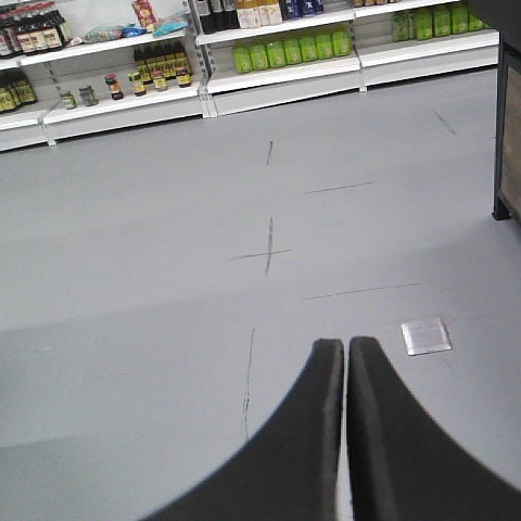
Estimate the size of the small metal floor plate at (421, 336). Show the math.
Actual size: about 11.5 cm
Edges: (404, 339), (447, 332)
Size in the image = sqrt((447 - 404)^2 + (339 - 332)^2) = 44 px
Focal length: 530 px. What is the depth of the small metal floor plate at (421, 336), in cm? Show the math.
Depth = focal length * actual size / size in the image = 530 * 11.5 / 44 = 138.5 cm
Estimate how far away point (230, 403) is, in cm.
133.7
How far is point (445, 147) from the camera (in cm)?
239.7
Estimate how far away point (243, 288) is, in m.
1.728
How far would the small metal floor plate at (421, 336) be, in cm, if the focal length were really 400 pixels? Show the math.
Depth = focal length * actual size / size in the image = 400 * 11.5 / 44 = 104.5 cm
